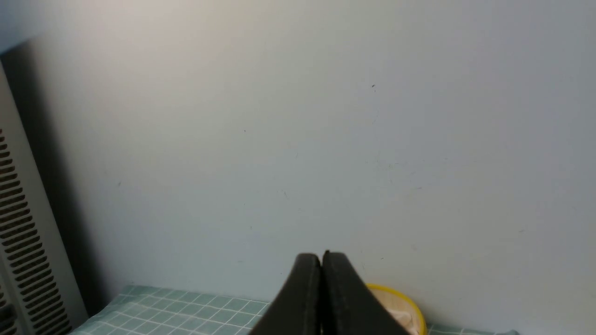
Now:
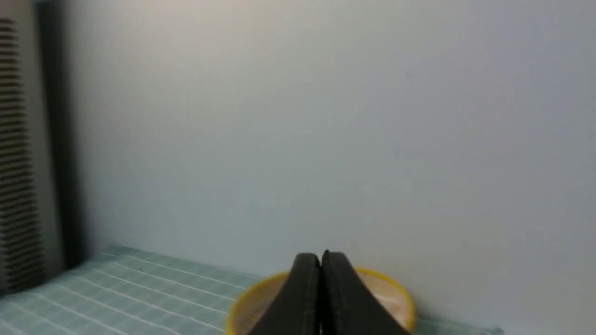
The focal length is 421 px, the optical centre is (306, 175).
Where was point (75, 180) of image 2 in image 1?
[88, 227]
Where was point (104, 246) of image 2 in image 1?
[121, 287]
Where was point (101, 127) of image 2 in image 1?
[106, 174]
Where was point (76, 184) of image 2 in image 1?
[89, 231]
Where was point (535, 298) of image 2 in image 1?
[542, 296]
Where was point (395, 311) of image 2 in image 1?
[407, 324]
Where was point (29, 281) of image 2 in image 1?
[54, 332]
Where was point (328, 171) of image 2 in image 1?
[325, 193]
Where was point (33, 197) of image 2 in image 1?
[49, 250]
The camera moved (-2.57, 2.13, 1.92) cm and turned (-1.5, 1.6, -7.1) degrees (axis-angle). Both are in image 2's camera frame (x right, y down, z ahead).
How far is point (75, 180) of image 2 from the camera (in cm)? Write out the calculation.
Match in image 1: (88, 227)
Lens distortion: small
Without the rotation = (88, 227) rotated by (1.5, -1.6, 7.1) degrees = (69, 188)
Disparity in y = 188 - 180 = 8 px, too small to triangulate
Estimated depth ≈ 111.1 cm
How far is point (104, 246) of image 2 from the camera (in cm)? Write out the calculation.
Match in image 1: (121, 287)
Lens distortion: small
Without the rotation = (121, 287) rotated by (1.5, -1.6, 7.1) degrees = (96, 252)
Disparity in x = 96 - 104 = -8 px, too small to triangulate
Estimated depth ≈ 111.5 cm
